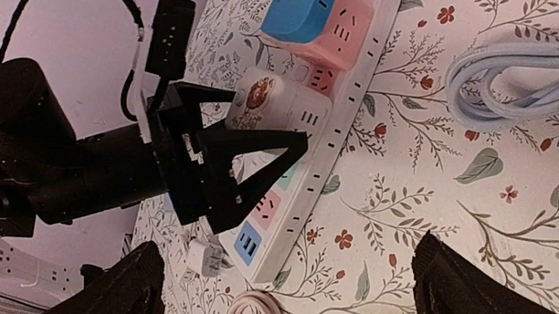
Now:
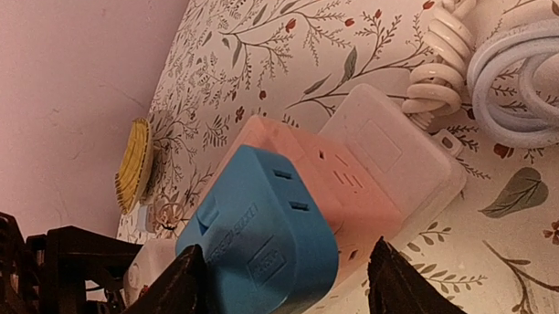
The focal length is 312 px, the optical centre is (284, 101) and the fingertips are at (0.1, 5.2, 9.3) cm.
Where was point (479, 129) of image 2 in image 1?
[454, 119]
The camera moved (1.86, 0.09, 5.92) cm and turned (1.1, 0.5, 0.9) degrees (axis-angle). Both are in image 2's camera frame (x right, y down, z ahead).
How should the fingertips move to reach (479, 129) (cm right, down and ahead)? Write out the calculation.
Same point in image 1: (454, 119)
Lens distortion: noticeable, but triangulation still works here
Corrected for the turn = (454, 119) rotated by (-1.1, -0.5, -0.9) degrees = (451, 122)
Shift in x = 451 - 479 = -28 px
Pixels from centre = 451 - 284 = 167 px
Depth = (focal length * move right - pixels from centre * move ahead) / shift = (312 * 1.86 - 167 * 5.92) / (-28) = (580.32 - 988.64) / (-28) = -408.32 / (-28) = 14.6 cm
Right of the camera: about 10.5 cm
Down from the camera: about 1.5 cm
From the fingertips = (right, down, depth) - fingertips = (10.5, 1.5, 14.6) - (0.1, 5.2, 9.3) = (10.4, -3.7, 5.3) cm
Is that point where the fingertips would close? no
